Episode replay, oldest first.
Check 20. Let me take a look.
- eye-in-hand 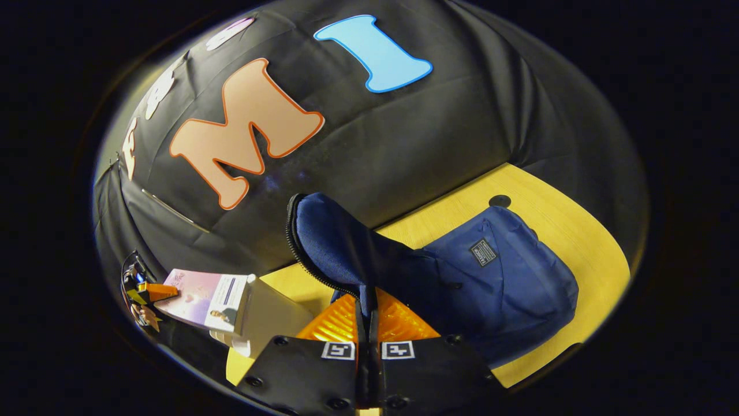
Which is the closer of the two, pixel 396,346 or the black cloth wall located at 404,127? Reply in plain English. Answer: Between pixel 396,346 and the black cloth wall located at 404,127, the lens is nearest to pixel 396,346.
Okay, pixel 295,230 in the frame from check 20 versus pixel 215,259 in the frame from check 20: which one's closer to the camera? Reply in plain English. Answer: Checking pixel 295,230 in the frame from check 20 against pixel 215,259 in the frame from check 20, the one with less depth is pixel 295,230 in the frame from check 20.
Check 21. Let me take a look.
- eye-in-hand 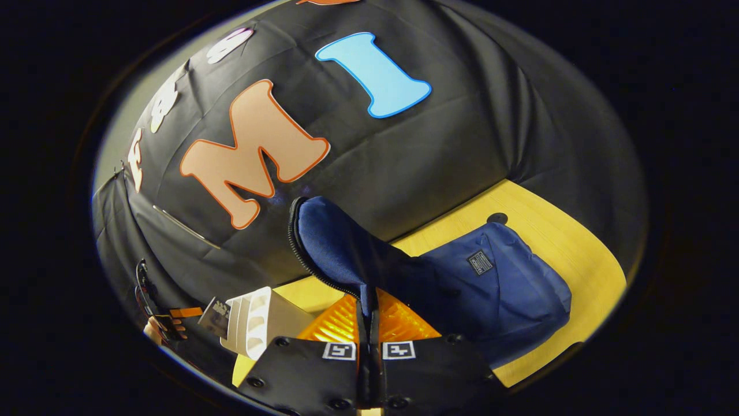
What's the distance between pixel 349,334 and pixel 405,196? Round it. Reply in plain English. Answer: A string stretched from pixel 349,334 to pixel 405,196 would measure 36 cm.
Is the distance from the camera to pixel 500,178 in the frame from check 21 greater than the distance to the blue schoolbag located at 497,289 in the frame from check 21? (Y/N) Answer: Y
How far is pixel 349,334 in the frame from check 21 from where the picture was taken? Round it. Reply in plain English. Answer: The camera sees pixel 349,334 in the frame from check 21 at a depth of 8 cm.
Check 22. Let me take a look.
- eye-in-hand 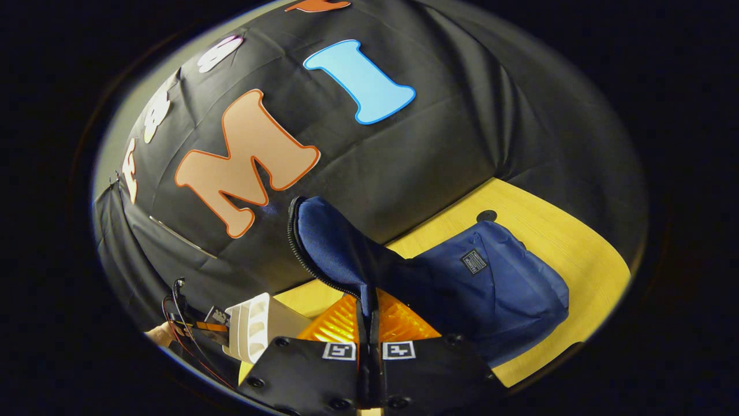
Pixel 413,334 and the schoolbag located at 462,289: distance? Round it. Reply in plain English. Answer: In the real scene, pixel 413,334 and the schoolbag located at 462,289 are separated by 20 cm, point to point.
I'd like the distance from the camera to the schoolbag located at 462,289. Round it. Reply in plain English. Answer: In this image, the depth of the schoolbag located at 462,289 is roughly 23 cm.
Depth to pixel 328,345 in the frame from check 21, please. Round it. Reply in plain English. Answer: The camera depth at pixel 328,345 in the frame from check 21 is 6 cm.
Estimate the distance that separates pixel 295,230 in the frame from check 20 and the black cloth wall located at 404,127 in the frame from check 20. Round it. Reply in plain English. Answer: Between pixel 295,230 in the frame from check 20 and the black cloth wall located at 404,127 in the frame from check 20, the distance is 31 cm.
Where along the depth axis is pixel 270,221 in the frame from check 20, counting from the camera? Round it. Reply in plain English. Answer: Pixel 270,221 in the frame from check 20 is at a depth of 41 cm.
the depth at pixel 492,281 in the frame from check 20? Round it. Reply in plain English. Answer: The camera is separated from pixel 492,281 in the frame from check 20 by 21 cm.
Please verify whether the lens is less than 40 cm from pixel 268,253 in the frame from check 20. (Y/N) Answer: N
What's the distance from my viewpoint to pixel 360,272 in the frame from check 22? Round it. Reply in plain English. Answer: From where the picture was taken, pixel 360,272 in the frame from check 22 is about 12 cm away.
